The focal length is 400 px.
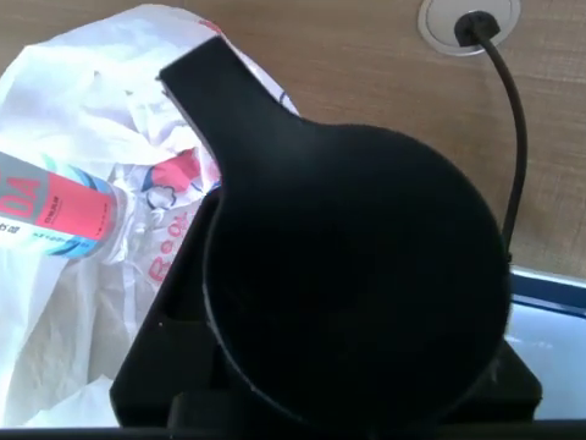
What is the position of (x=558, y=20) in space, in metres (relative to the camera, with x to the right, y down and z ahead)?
(0.164, -0.124, 0.257)

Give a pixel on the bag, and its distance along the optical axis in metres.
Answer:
(28, 330), 0.286 metres

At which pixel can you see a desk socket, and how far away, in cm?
[468, 22], 26.3 cm

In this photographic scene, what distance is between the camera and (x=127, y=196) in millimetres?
298

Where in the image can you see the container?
[358, 269]

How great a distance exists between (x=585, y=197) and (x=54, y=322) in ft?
1.165

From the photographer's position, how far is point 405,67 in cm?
26.8

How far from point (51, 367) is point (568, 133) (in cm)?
37.9

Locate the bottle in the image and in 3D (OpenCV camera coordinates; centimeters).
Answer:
(4, 202), at (-13.8, -0.9, 17.7)

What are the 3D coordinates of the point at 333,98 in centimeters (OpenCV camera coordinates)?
(2.8, -8.4, 27.6)

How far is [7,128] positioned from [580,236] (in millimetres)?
334

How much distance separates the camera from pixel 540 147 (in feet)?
0.780

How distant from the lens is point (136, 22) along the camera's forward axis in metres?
0.179

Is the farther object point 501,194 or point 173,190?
point 173,190

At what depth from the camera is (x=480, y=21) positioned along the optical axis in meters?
0.261

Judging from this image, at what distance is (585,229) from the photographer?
0.222 m

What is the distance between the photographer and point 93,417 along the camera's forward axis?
0.838 feet

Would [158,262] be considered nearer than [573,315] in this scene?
No

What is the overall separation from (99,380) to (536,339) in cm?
26.3

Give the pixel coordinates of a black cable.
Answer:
[521,137]

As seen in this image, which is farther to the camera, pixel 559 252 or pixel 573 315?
pixel 559 252

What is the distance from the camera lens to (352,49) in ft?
0.925
